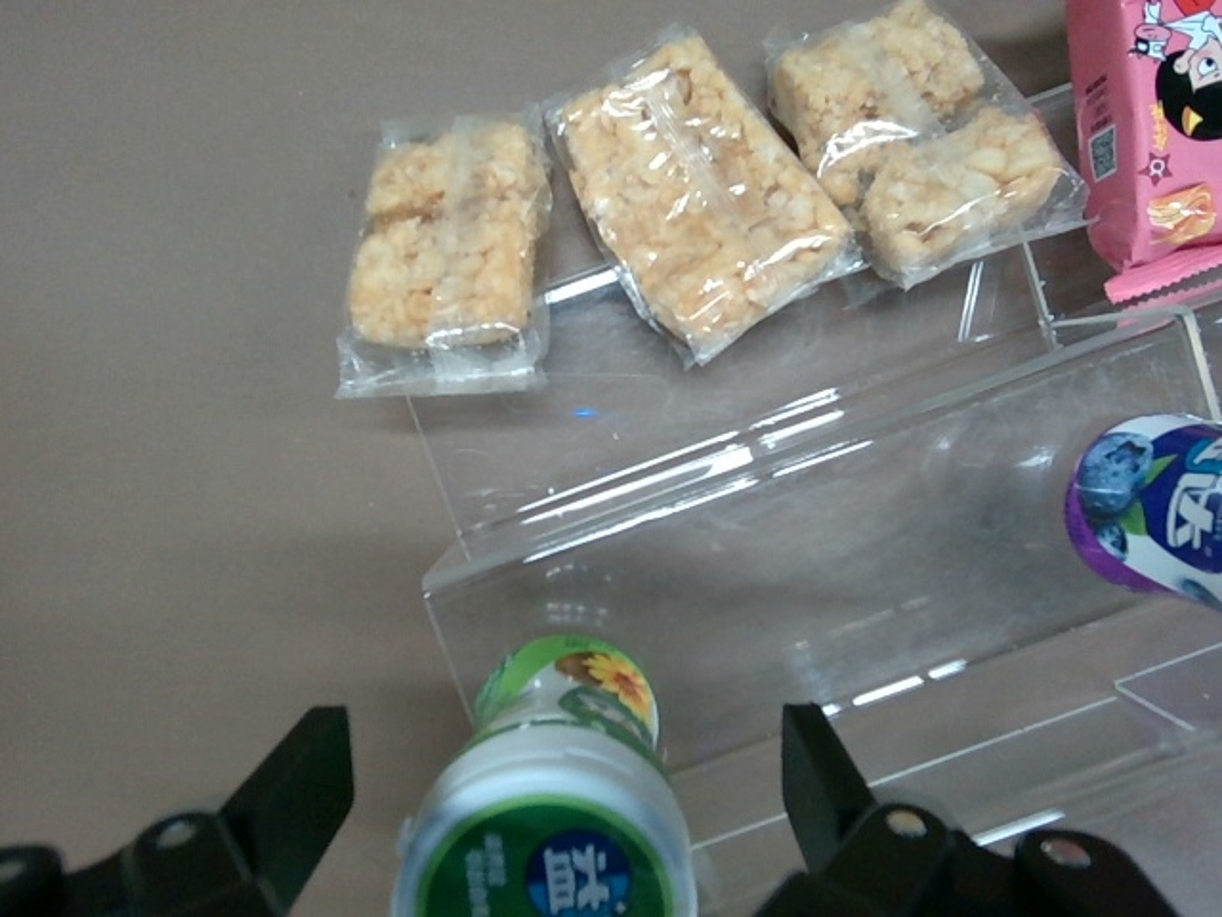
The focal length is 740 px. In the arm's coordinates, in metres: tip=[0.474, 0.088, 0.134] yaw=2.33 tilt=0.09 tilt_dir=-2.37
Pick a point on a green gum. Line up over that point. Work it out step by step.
Green gum: pixel (545, 814)
Going straight down, the gripper lands at: (573, 712)
Error right in the image: about -0.003 m
Error up in the image: about -0.006 m
Image right, in the arm's axes = (cos(yaw), sin(yaw)) = (cos(2.33), sin(2.33)) = (-0.688, 0.725)
Image up, in the arm's axes = (-sin(yaw), cos(yaw)) = (-0.725, -0.688)
Move = error right * image right + error up * image up = -0.003 * (-0.688, 0.725) + (-0.006) * (-0.725, -0.688) = (0.006, 0.002) m
Goal = tip + move = (0.474, 0.088) + (0.006, 0.002) = (0.480, 0.090) m
Distance to move = sqrt(0.006^2 + 0.002^2) = 0.006 m
Lined up already (within 0.02 m)? 0.006 < 0.02, so yes
